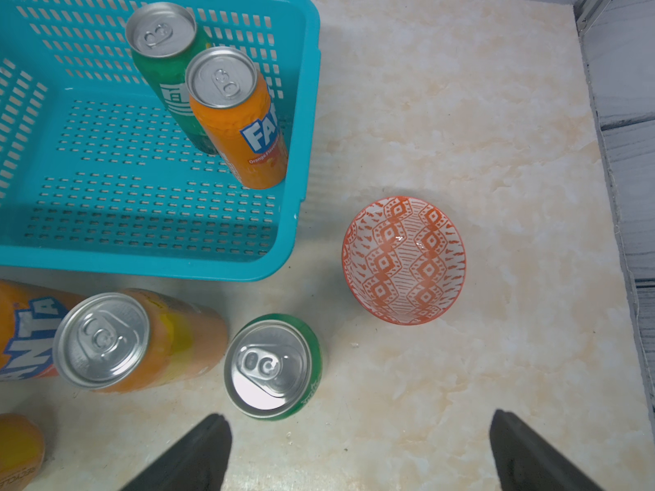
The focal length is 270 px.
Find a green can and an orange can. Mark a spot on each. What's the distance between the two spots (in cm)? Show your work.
Green can: at (273, 355), depth ≈ 17.3 cm
Orange can: at (232, 104), depth ≈ 20.7 cm
Gap in the image plane ≈ 17.1 cm
Depth gap = 20.7 − 17.3 = 3.4 cm
Distance = √(gap in the image plane² + depth gap²) = √(17.1² + 3.4²) = 17.4 cm
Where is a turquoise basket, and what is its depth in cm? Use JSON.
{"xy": [98, 193], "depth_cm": 30.3}
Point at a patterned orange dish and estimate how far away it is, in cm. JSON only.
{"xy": [404, 251], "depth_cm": 29.9}
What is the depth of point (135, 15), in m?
0.217
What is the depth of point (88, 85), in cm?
32.8
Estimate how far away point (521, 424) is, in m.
0.083
